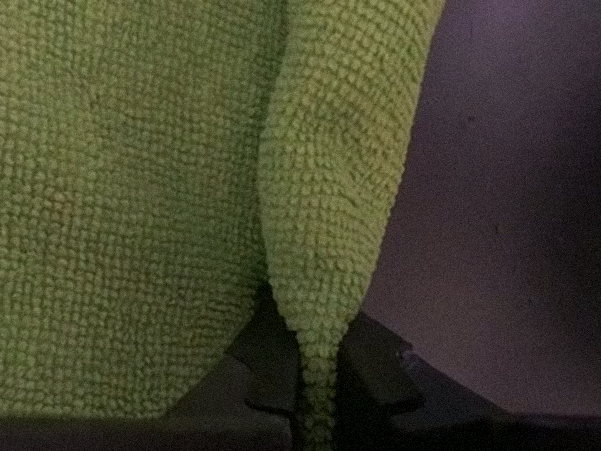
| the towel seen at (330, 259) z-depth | 3.5 inches |
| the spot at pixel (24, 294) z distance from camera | 3.3 inches |
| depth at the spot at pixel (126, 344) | 3.7 inches |
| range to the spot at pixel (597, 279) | 6.8 inches |
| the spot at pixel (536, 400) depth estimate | 6.4 inches |
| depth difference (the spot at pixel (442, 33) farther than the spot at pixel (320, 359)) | 1.8 inches |
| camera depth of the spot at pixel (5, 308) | 3.3 inches |
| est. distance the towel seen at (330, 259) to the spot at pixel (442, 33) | 2.9 inches |
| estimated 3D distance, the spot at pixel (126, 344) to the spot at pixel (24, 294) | 0.8 inches |
